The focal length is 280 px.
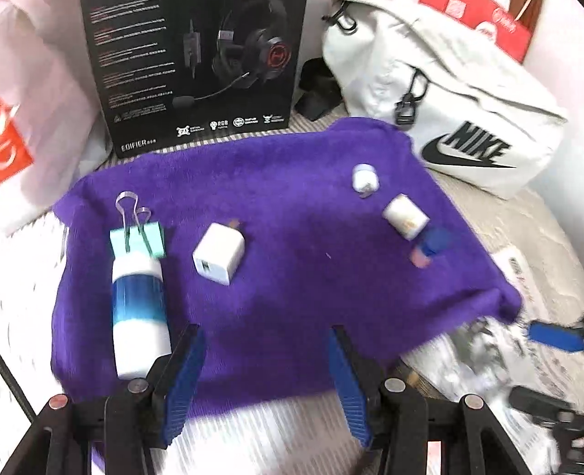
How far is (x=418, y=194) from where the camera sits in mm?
271

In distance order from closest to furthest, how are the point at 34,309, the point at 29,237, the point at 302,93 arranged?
the point at 34,309
the point at 29,237
the point at 302,93

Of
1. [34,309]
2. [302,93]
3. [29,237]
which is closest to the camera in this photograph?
[34,309]

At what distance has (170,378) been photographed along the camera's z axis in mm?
74

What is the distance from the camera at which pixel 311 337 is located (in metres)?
0.18

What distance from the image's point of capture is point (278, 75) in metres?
0.27

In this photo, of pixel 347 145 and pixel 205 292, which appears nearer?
pixel 205 292

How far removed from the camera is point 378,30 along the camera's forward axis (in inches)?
8.78

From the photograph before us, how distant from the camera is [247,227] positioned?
0.23m

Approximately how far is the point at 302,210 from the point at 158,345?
16.1 centimetres

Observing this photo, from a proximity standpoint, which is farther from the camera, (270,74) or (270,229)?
(270,74)

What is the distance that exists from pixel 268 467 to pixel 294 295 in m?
0.12

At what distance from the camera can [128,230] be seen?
18.6 centimetres

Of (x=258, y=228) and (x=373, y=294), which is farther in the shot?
(x=258, y=228)

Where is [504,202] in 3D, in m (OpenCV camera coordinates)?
(0.323, -0.059, 0.337)

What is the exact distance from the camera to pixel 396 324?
195mm

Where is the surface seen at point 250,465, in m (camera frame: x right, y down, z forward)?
(-0.022, 0.138, 0.129)

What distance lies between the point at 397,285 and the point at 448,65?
0.25m

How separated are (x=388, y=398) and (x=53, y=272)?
26.2 centimetres

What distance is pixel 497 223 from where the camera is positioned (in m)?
0.30

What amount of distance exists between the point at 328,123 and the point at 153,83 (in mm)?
228

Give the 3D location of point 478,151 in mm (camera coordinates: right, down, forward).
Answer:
(229, -108, 278)

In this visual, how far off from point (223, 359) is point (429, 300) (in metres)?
0.17
